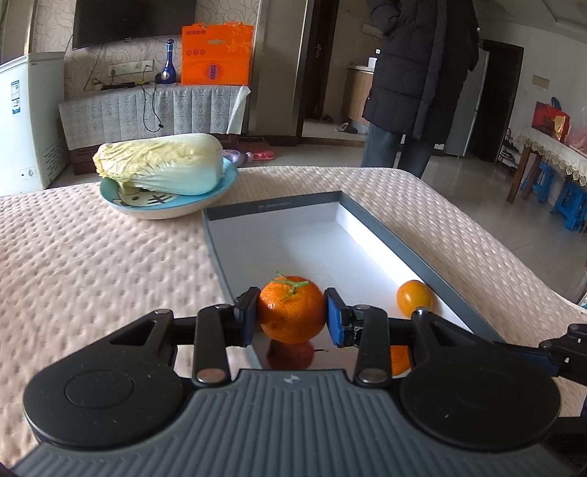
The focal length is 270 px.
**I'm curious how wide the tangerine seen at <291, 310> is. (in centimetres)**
3.6 cm

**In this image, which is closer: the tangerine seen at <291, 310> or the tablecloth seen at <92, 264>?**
the tangerine

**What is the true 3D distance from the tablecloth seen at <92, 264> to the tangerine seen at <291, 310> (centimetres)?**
24.2 cm

